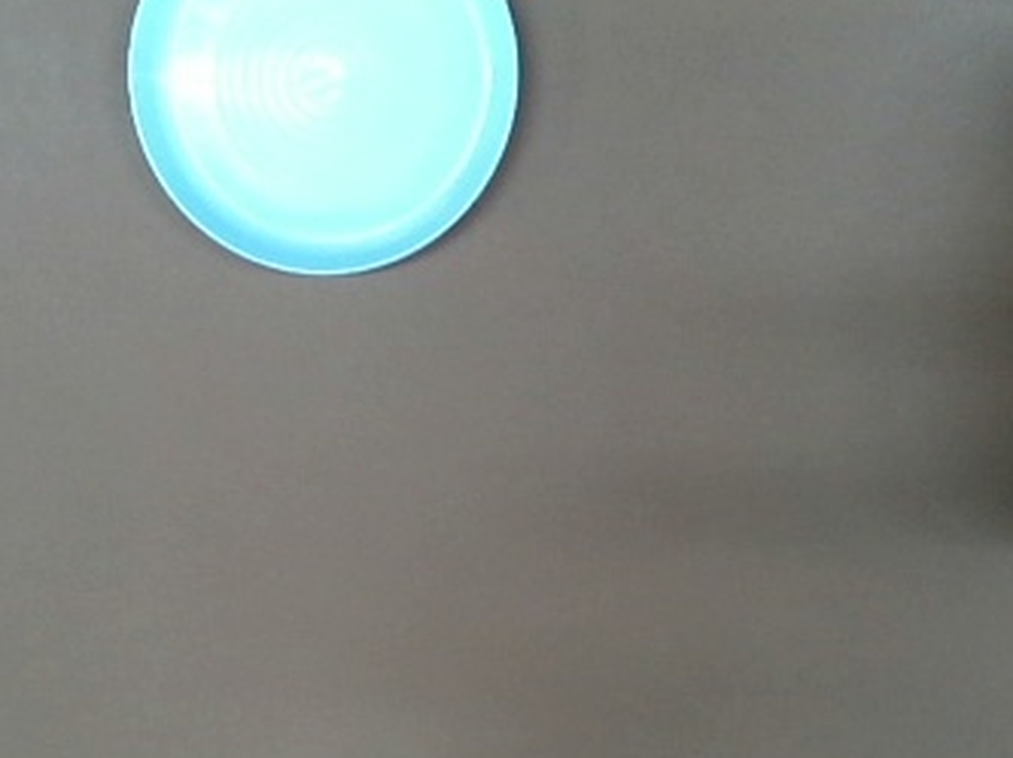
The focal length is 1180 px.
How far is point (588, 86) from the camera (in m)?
0.564
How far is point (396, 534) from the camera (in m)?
0.615
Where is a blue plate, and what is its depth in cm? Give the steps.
Pixel: (327, 44)
Edges: (129, 71), (518, 71)
Size in pixels = 518 - 129 = 389 px
Real size: about 18.5 cm
Depth = focal length * real size / size in pixels = 1180 * 18.5 / 389 = 56.1 cm
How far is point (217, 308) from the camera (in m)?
0.597
